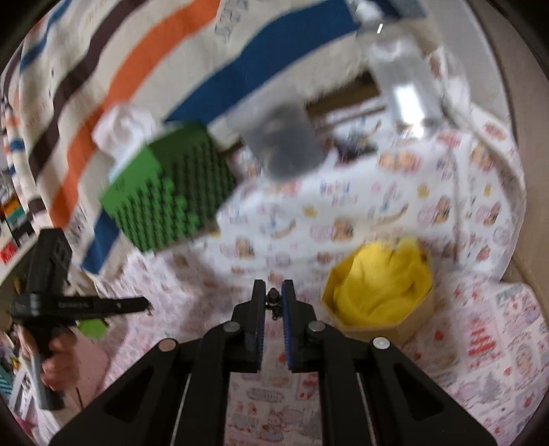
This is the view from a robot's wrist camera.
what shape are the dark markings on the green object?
they look like small dots, spread all over its sides.
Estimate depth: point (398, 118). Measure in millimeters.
around 193 millimetres
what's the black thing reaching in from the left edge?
part of a robot arm or gripper
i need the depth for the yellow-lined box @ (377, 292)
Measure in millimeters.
around 206 millimetres
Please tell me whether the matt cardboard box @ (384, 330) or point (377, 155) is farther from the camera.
point (377, 155)
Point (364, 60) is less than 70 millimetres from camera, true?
no
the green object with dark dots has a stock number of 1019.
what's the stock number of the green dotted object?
its stock number is 1019.
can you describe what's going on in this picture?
a black gripper reaches in from the bottom over a bed-like surface covered in patterned fabric. a box with something yellow inside sits on the right, a green dotted object is on the left, and a couple of grey see-through containers are further back. there's also striped fabric behind them and another dark gripper-like device at the left edge.
